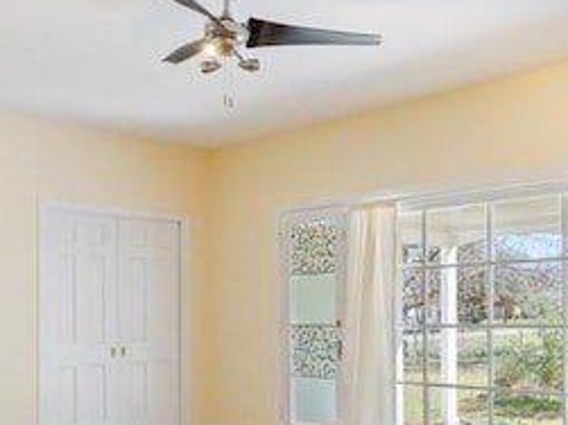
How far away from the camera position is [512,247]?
4621 millimetres

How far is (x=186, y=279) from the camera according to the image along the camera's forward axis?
7.15m

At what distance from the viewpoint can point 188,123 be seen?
6435 mm

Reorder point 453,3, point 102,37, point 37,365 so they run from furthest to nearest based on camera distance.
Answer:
point 37,365 > point 102,37 > point 453,3

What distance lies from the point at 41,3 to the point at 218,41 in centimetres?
103

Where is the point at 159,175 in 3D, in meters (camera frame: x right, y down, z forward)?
(-1.08, -0.31, 7.10)

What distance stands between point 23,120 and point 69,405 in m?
2.34

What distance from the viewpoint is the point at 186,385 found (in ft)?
23.0

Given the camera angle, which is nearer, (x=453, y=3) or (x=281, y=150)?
(x=453, y=3)

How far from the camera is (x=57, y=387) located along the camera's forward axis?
6311 millimetres

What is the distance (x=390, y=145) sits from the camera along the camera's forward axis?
5551mm

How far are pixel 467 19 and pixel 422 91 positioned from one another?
4.30 feet

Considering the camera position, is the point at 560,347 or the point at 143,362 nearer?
the point at 560,347

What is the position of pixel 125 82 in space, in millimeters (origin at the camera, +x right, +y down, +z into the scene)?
(-1011, -858, 5366)

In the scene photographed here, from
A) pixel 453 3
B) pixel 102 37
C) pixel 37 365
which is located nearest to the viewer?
pixel 453 3

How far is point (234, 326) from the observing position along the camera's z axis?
6959mm

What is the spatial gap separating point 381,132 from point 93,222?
106 inches

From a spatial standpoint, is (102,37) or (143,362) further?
(143,362)

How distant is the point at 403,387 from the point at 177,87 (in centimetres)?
272

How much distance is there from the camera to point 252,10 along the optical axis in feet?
13.1

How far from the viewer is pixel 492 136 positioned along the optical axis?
478 centimetres

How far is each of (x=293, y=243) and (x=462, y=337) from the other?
2.08 meters

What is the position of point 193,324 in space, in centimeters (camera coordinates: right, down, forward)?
(-82, 110, 715)
